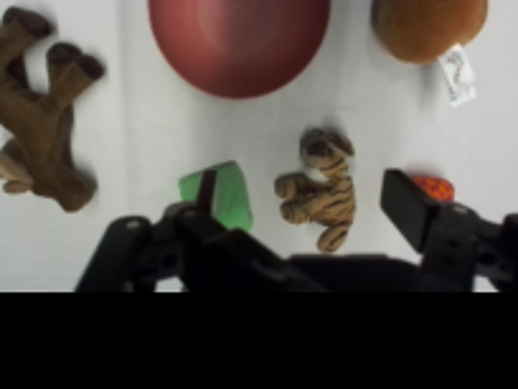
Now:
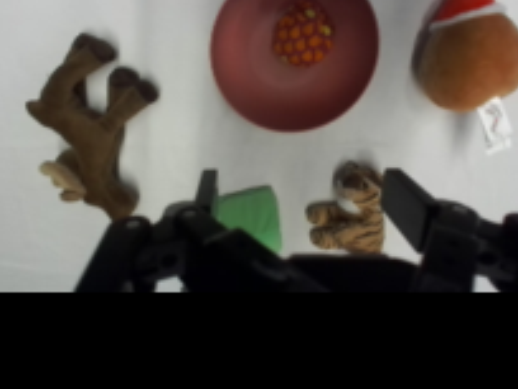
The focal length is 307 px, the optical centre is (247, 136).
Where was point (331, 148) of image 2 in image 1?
[295, 116]
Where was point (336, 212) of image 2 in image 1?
[304, 183]
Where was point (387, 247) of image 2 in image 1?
[359, 217]
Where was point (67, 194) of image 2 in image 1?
[11, 185]
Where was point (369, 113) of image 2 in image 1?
[331, 75]
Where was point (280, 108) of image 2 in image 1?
[235, 75]
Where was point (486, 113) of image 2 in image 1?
[447, 62]
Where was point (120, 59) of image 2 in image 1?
[59, 34]
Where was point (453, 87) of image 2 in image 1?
[411, 36]
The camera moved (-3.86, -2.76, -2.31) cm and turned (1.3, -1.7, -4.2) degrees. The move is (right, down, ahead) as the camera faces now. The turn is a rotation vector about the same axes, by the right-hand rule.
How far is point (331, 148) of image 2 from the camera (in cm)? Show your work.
Match in image 1: (295, 116)
Lens distortion: small
Corrected for the turn = (295, 116) rotated by (-1.3, 1.7, 4.2) degrees = (305, 127)
Parallax in x = 305 − 331 = -26 px
Pixels from centre = 305 − 247 = 58 px
Depth = (focal length × move right − pixels from centre × move ahead) ÷ parallax = (307 × (-3.86) − 58 × (-2.31)) ÷ (-26) = (-1185.02 − (-133.98)) ÷ (-26) = -1051.04 ÷ (-26) = 40.4 cm
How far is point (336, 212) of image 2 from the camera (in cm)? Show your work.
Match in image 1: (304, 183)
Lens distortion: small
Corrected for the turn = (304, 183) rotated by (-1.3, 1.7, 4.2) degrees = (310, 195)
Parallax in x = 310 − 336 = -26 px
Pixels from centre = 310 − 247 = 63 px
Depth = (focal length × move right − pixels from centre × move ahead) ÷ parallax = (307 × (-3.86) − 63 × (-2.31)) ÷ (-26) = (-1185.02 − (-145.53)) ÷ (-26) = -1039.49 ÷ (-26) = 40.0 cm
